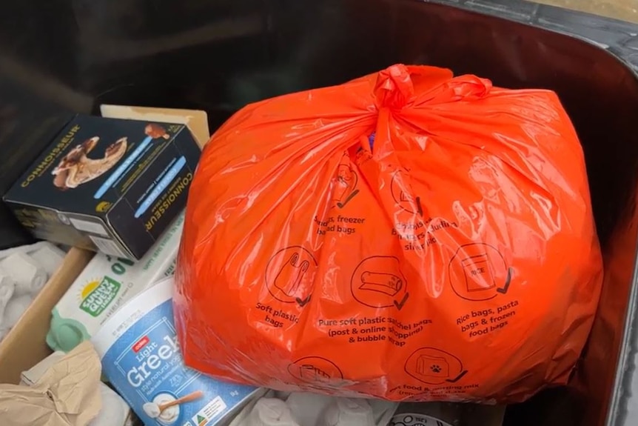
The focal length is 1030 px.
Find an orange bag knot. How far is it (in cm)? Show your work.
Pixel: (394, 87)
Edge pixels: (385, 107), (403, 65)
Apparent size = sqrt((403 - 385)**2 + (107 - 65)**2) = 46 px
Real size ~ 4.5 cm
Distance = focal length * real size / apparent size = 1030 * 4.5 / 46 = 100.8 cm
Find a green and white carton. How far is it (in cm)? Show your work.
Pixel: (110, 289)
Edge pixels: (46, 339), (183, 227)
Apparent size = sqrt((183 - 46)**2 + (339 - 227)**2) = 177 px
Real size ~ 20.2 cm
Distance = focal length * real size / apparent size = 1030 * 20.2 / 177 = 117.5 cm
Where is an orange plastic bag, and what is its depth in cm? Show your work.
Pixel: (391, 243)
Edge pixels: (180, 255), (592, 228)
Apparent size = sqrt((592 - 180)**2 + (255 - 228)**2) = 413 px
Real size ~ 38.2 cm
Distance = focal length * real size / apparent size = 1030 * 38.2 / 413 = 95.3 cm
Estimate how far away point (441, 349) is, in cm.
93.0
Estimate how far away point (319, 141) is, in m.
1.008
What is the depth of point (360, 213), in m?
0.952
